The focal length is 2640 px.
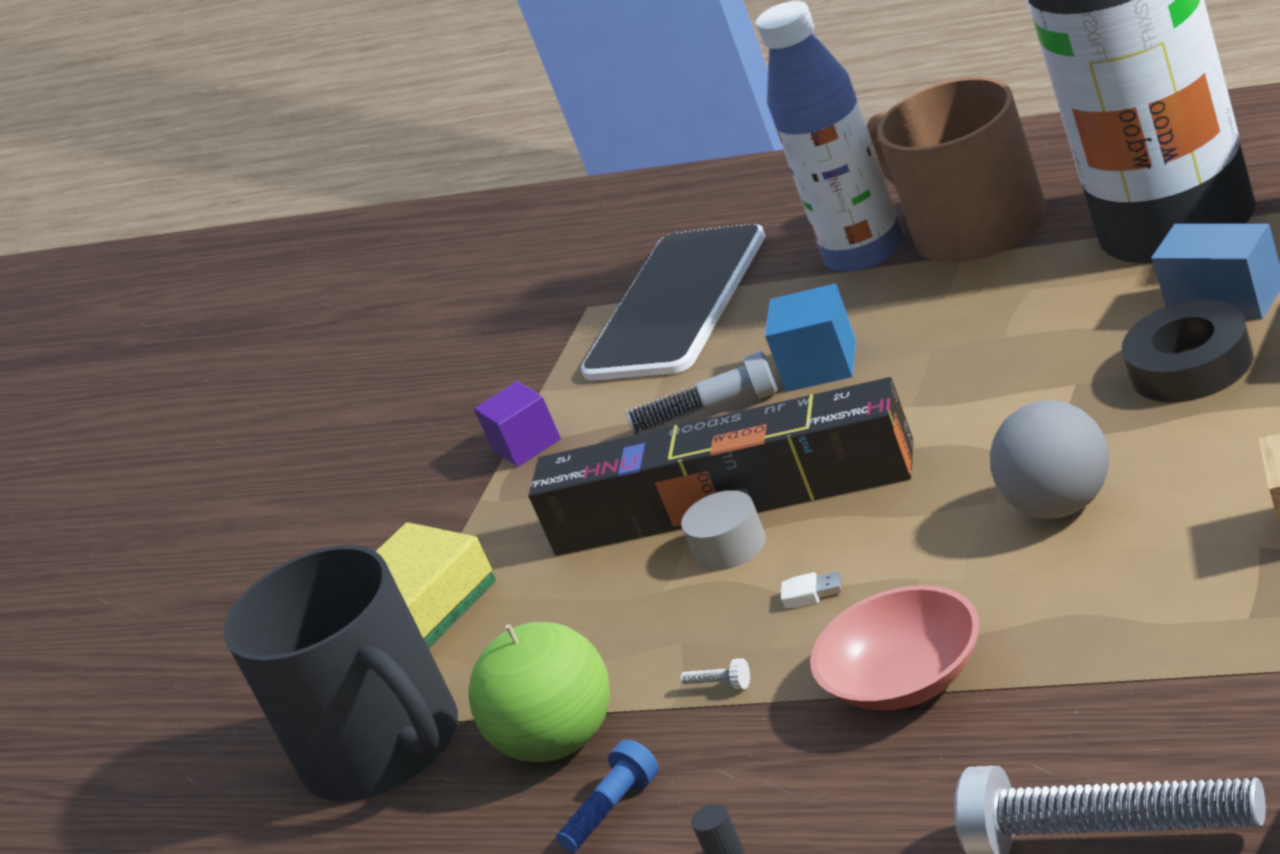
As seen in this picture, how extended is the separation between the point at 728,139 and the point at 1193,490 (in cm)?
174.8

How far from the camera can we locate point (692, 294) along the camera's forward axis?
1568 mm

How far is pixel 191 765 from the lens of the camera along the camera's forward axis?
135.7cm

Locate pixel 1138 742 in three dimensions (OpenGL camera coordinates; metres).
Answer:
(0.213, -0.134, -1.125)

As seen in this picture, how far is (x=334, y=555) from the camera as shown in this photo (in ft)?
4.276

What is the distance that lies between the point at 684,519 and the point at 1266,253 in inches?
12.93

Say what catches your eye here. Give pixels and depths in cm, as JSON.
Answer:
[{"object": "block", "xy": [1220, 266], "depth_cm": 134.7}]

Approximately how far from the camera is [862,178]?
1.515m

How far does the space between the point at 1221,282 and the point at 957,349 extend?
152 mm

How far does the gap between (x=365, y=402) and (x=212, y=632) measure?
216 mm

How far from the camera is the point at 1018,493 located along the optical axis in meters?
1.250

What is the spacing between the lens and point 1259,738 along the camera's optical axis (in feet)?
3.613

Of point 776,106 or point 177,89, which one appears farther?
point 177,89

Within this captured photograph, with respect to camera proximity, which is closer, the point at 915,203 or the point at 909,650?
the point at 909,650

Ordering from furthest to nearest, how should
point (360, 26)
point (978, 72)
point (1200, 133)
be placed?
point (360, 26) → point (978, 72) → point (1200, 133)

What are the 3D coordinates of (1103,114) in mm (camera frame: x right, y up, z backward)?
(244, 165, -1389)

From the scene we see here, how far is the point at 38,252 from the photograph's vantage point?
1995mm

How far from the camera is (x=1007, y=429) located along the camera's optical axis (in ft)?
4.117
